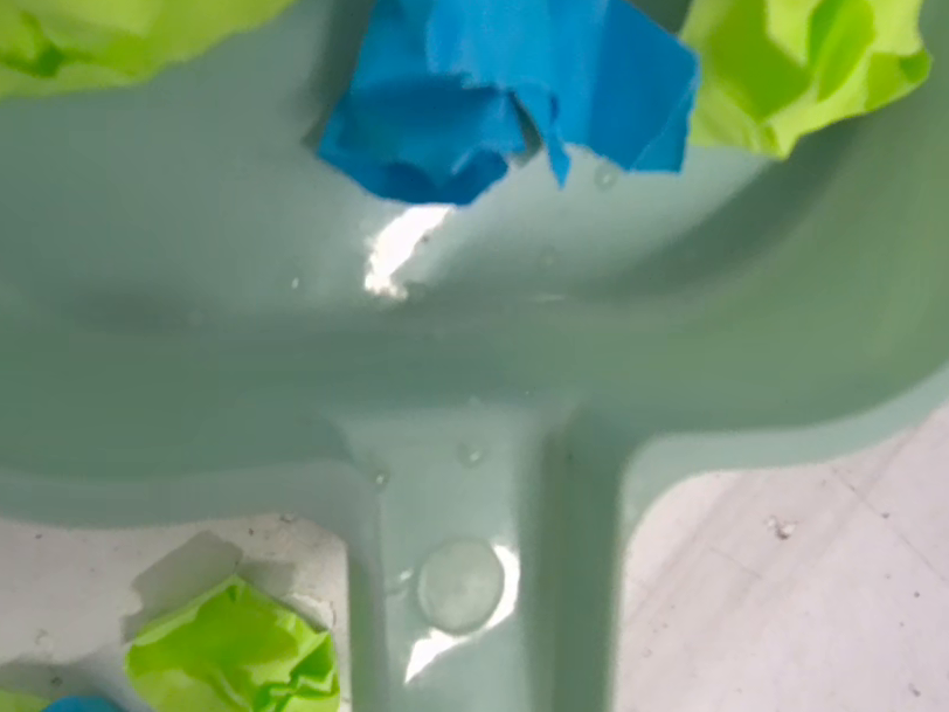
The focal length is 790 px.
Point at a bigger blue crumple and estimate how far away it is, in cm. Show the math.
Location: (494, 42)
Edge pixels: (376, 6), (696, 82)
Apparent size = sqrt((696 - 376)**2 + (82 - 6)**2) = 329 px
Actual size ~ 3.3 cm
Depth = focal length * actual size / apparent size = 790 * 3.3 / 329 = 7.9 cm
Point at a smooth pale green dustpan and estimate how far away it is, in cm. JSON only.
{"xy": [82, 310], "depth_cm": 9.7}
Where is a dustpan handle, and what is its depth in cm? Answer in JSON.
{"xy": [487, 544], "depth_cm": 8.5}
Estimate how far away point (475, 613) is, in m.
0.086
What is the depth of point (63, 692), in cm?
13.2
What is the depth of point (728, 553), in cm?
13.3
